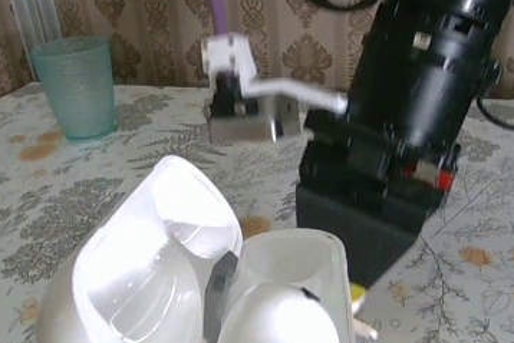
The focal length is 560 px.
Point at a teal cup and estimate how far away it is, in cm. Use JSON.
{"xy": [73, 65], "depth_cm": 56.0}
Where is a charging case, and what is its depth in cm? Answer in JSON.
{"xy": [127, 320], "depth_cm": 6.5}
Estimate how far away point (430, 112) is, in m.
0.242
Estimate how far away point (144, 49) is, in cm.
80.1
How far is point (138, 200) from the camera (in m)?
0.084
